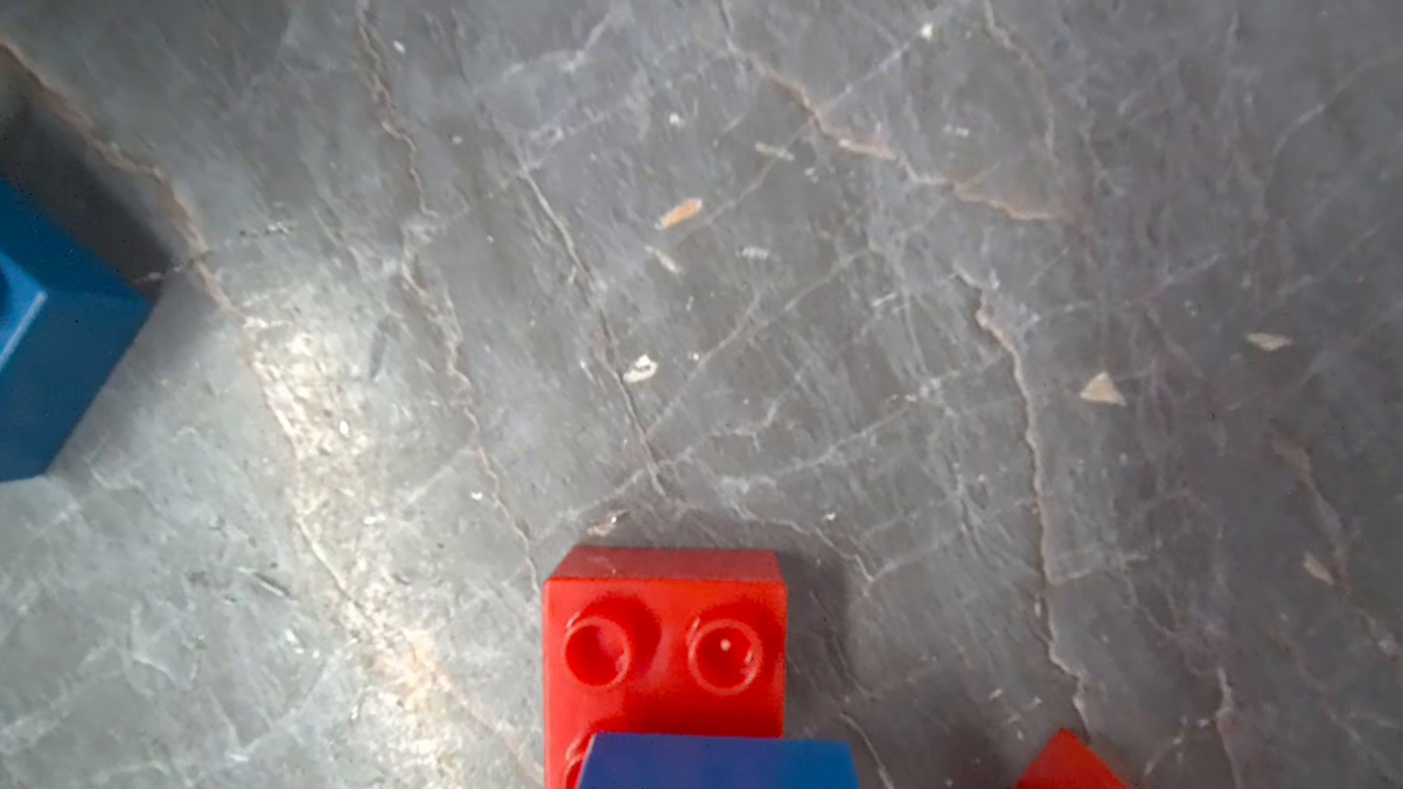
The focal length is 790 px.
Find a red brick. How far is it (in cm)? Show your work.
Position in the image: (665, 650)
Opposite edges: (545, 685), (784, 685)
Size in pixels = 784 − 545 = 239 px
Physical size ≈ 3.1 cm
Distance from the camera = focal length × physical size / size in pixels = 790 × 3.1 / 239 = 10.2 cm
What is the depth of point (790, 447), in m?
0.117
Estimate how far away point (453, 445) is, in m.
0.117
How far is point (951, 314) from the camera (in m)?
0.114
